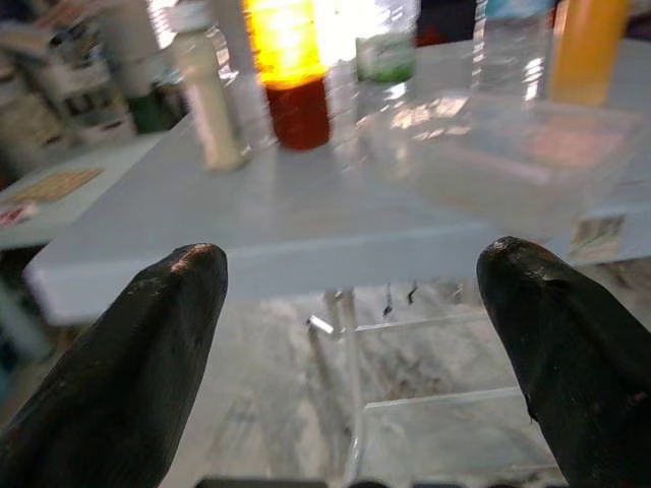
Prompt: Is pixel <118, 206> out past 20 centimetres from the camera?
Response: yes

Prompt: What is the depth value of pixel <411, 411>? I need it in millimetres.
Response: around 984 millimetres

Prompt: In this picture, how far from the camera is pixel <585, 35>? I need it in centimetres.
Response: around 39.7 centimetres

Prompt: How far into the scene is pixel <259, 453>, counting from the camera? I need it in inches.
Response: around 37.2 inches

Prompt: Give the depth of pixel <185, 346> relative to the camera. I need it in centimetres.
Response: around 7.6 centimetres

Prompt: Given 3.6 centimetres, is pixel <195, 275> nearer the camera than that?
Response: no

